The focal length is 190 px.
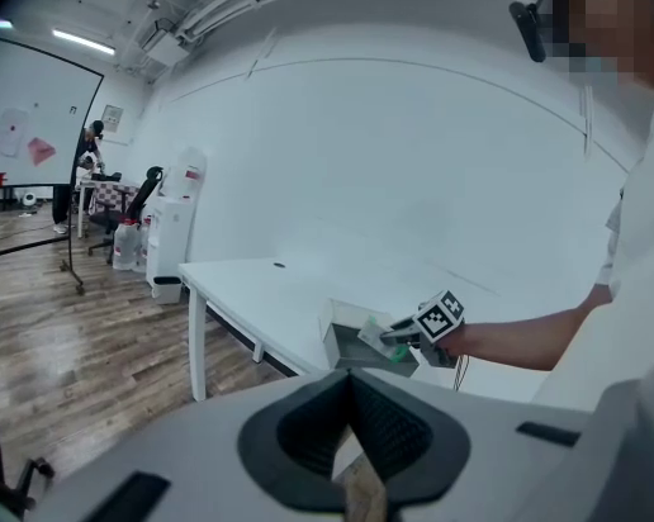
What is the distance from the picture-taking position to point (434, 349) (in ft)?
1.055

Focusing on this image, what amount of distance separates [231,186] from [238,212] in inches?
8.77

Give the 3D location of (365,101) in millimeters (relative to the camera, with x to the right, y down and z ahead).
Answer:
(195, -900, 898)

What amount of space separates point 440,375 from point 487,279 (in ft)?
1.770

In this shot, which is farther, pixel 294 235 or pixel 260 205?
pixel 260 205

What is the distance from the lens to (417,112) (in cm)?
79.0

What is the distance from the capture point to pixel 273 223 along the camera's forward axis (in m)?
1.149

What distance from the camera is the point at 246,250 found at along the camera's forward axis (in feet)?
4.077

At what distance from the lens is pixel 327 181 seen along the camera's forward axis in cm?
99.9

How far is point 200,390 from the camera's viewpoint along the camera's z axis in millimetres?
748

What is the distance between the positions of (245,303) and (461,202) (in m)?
0.961

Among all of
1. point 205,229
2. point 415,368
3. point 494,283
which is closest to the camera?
point 415,368

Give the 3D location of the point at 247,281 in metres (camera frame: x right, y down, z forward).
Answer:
(-0.299, 0.075, 0.695)

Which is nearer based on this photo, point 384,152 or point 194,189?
point 384,152

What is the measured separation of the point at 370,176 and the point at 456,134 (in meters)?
0.484

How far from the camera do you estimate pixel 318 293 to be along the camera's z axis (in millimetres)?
834

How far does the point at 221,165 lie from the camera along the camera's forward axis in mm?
1353

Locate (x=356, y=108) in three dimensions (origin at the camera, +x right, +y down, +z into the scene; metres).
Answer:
(0.148, -0.864, 0.919)

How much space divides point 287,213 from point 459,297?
101.4 centimetres

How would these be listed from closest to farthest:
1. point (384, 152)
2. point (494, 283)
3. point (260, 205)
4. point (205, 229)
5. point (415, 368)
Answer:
point (415, 368)
point (494, 283)
point (384, 152)
point (260, 205)
point (205, 229)

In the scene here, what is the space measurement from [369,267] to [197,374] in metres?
0.972

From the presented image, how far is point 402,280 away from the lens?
0.854 metres

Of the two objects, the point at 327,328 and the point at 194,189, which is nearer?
the point at 327,328
